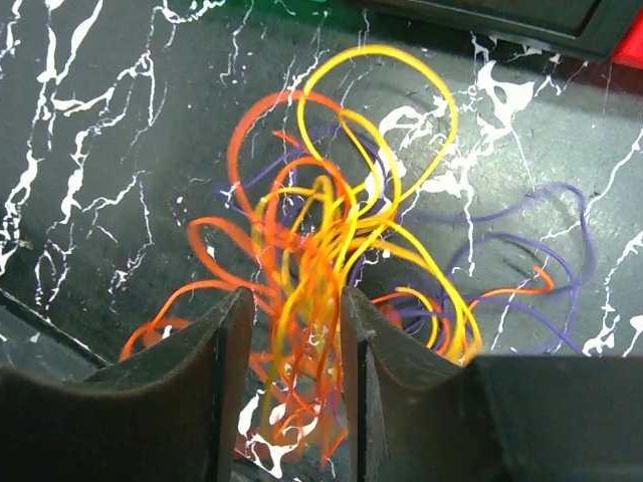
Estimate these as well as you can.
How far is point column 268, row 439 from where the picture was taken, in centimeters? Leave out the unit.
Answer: 24.8
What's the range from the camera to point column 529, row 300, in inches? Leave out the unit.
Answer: 8.5
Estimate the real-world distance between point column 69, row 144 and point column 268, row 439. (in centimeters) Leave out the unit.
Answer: 21.2
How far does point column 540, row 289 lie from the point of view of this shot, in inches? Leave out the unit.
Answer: 8.4
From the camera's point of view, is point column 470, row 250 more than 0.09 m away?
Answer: yes
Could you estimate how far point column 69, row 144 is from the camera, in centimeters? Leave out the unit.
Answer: 26.1
